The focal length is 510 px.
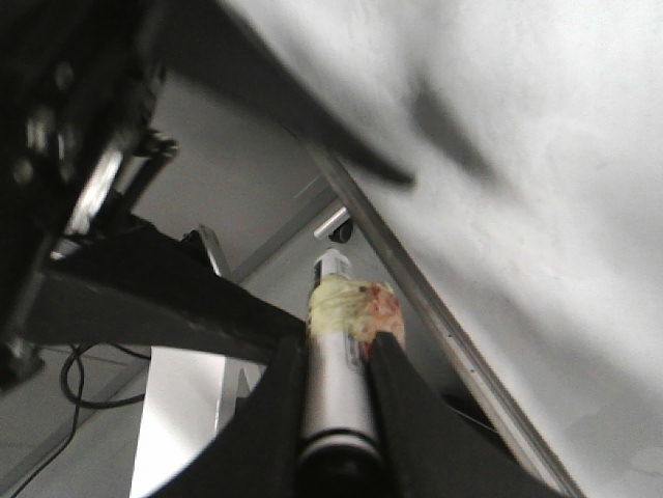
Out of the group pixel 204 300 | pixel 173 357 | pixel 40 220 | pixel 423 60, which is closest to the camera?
pixel 40 220

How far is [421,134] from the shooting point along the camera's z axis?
0.233 m

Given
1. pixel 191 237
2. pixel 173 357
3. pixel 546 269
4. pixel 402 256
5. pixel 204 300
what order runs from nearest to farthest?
pixel 204 300, pixel 546 269, pixel 402 256, pixel 173 357, pixel 191 237

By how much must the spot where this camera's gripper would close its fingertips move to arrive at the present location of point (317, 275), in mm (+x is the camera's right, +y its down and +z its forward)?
(-6, -22, 17)

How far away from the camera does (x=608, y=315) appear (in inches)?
6.35

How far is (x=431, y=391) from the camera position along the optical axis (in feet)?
0.292

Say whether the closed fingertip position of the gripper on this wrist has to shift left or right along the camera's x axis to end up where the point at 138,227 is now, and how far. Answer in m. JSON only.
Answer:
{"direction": "left", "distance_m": 0.061}

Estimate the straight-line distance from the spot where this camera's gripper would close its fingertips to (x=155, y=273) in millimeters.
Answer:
63

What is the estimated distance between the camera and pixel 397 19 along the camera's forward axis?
228mm

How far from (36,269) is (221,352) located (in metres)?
0.053

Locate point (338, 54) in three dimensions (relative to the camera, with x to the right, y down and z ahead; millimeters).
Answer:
(1, -105, 291)

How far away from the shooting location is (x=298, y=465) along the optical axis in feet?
0.261

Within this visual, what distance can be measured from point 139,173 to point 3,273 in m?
0.064

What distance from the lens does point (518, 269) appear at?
7.64 inches

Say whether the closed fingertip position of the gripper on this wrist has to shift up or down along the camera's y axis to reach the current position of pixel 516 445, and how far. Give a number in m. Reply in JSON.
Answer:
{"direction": "down", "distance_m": 0.054}

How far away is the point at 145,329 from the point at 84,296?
18 mm

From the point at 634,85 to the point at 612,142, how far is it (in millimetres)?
17

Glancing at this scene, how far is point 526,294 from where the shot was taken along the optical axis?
0.633 feet

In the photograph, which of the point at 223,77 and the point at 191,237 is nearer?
the point at 223,77

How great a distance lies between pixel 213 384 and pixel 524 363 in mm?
364

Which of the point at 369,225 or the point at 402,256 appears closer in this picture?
the point at 402,256

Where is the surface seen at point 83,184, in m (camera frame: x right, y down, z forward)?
(-0.066, -0.014, 0.133)

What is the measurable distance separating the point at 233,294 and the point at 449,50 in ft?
0.414

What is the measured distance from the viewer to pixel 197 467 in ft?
0.222

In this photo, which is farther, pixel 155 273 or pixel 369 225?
pixel 369 225

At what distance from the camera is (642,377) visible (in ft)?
0.509

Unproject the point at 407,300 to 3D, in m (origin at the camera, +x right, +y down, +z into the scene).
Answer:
(0.039, 0.034, 0.275)
